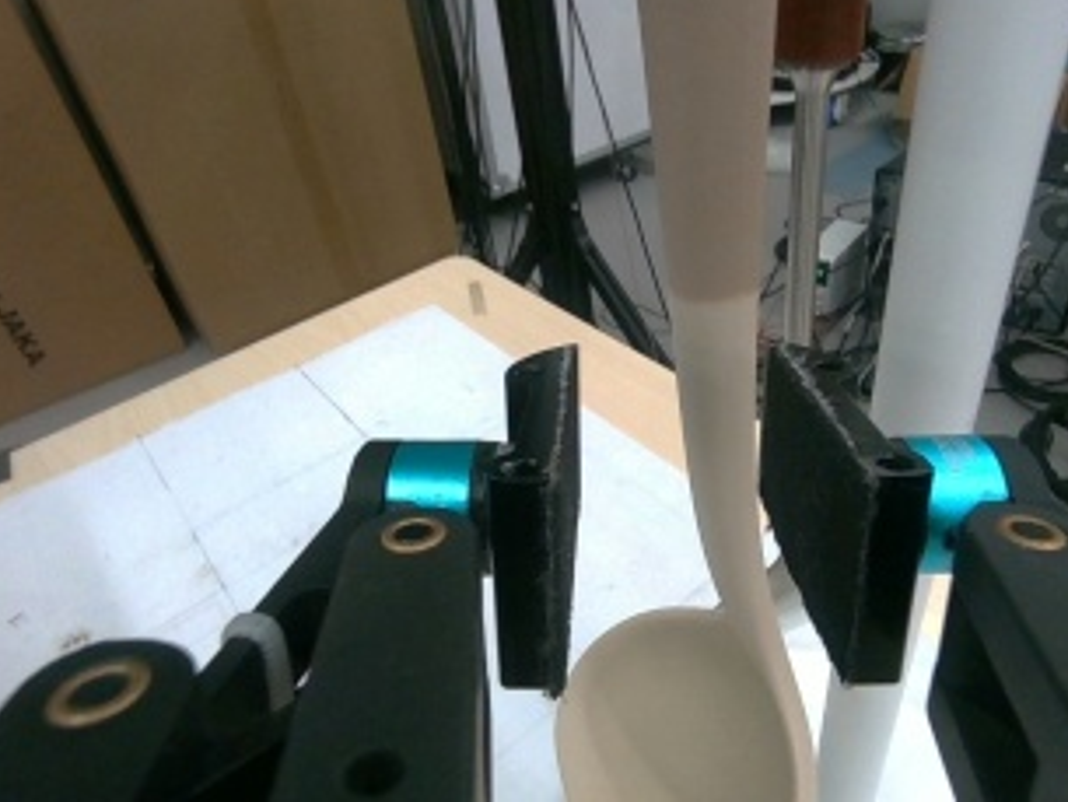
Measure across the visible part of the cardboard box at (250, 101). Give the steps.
Physical size ≈ 73.9 cm
Edge pixels: (116, 160), (408, 32)
Apparent size = √((408 − 116)² + (160 − 32)²) = 319 px
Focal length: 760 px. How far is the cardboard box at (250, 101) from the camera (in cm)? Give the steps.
Distance = focal length × physical size ÷ apparent size = 760 × 73.9 ÷ 319 = 176.1 cm
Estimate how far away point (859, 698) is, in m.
0.197
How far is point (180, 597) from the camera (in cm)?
44.9
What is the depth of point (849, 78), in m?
2.853
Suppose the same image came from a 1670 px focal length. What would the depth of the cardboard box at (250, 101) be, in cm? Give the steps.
Distance = focal length × physical size ÷ apparent size = 1670 × 73.9 ÷ 319 = 386.9 cm
